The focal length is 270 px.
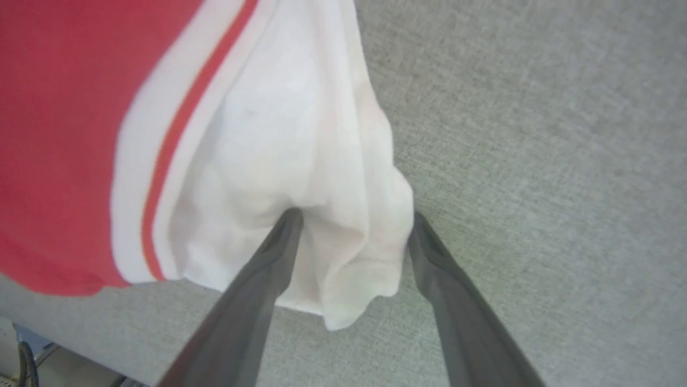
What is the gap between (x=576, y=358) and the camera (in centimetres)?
10.1

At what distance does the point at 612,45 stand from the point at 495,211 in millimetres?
61

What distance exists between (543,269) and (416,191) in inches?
2.16

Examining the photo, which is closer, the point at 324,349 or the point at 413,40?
the point at 413,40

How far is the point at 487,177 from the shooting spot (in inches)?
3.35

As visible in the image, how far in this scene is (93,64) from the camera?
0.08 metres

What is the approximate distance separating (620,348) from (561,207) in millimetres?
72

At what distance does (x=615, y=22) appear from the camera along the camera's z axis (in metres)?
0.07

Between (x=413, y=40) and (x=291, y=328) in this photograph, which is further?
(x=291, y=328)

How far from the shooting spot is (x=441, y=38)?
0.08 meters

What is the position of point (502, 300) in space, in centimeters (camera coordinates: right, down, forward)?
(5.9, 4.0, 9.6)

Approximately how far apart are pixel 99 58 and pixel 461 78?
0.370 feet

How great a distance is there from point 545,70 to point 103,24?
135 mm

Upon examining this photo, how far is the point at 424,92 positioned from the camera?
0.08 metres

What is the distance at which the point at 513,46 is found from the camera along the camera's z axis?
0.249ft

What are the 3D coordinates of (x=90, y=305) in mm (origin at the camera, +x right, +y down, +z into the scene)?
(-114, 51, 115)

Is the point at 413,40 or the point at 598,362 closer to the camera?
the point at 413,40

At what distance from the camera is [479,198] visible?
0.09 m

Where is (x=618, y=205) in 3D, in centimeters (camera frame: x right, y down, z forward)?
(9.5, 0.4, 8.7)

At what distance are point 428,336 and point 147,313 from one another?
0.12 meters

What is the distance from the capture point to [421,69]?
0.257 ft
